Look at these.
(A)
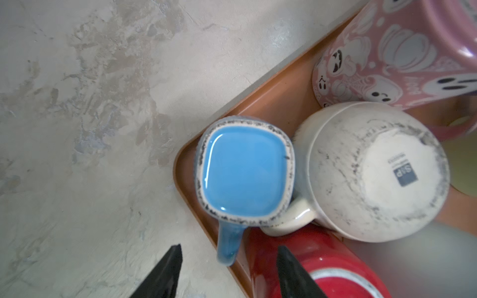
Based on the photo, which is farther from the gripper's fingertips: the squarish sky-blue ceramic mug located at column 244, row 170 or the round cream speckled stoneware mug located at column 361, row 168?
round cream speckled stoneware mug
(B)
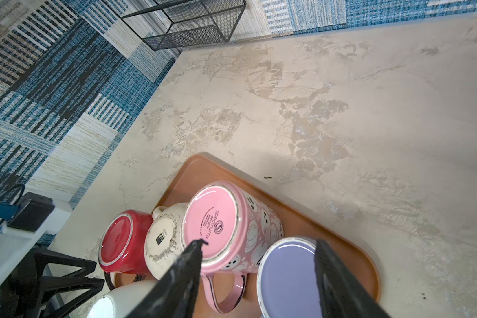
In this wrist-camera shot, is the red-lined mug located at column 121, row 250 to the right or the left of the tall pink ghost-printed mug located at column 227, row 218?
left
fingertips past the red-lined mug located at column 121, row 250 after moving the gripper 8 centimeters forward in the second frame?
Nope.
